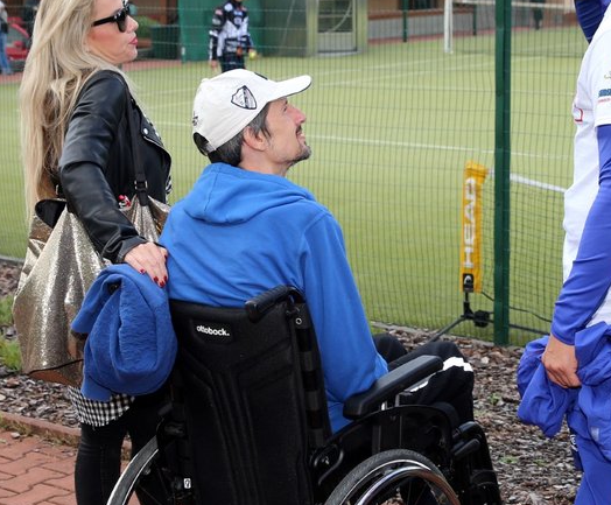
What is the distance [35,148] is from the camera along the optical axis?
12.9ft

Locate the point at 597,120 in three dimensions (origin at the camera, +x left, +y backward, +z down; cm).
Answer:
(-68, -288, -31)

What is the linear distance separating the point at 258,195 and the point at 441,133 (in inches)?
504

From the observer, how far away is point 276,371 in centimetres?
302

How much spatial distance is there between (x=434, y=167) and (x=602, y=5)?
9.61 metres

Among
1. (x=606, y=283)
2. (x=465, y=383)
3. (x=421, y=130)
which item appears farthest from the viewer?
(x=421, y=130)

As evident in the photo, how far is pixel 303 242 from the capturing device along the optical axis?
10.1ft

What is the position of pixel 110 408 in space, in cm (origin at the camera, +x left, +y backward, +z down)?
(58, -373, 46)

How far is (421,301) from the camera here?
7654 mm

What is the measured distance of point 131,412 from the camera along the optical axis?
3872 millimetres

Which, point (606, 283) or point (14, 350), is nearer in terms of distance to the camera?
point (606, 283)

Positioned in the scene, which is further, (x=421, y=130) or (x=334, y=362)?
(x=421, y=130)

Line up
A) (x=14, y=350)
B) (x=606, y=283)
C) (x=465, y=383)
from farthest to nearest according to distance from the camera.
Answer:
(x=14, y=350), (x=465, y=383), (x=606, y=283)

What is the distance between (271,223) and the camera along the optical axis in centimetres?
310

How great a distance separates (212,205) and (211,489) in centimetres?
73

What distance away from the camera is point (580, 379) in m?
2.93

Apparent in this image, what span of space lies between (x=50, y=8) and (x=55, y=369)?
3.72ft

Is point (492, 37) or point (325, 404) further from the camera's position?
point (492, 37)

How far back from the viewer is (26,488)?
500 cm

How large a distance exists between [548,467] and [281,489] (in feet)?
6.69

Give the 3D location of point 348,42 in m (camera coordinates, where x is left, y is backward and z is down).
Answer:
(-0.44, -12.94, -2.17)

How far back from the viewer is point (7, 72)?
20.2 m

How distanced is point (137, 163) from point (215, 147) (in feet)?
2.17
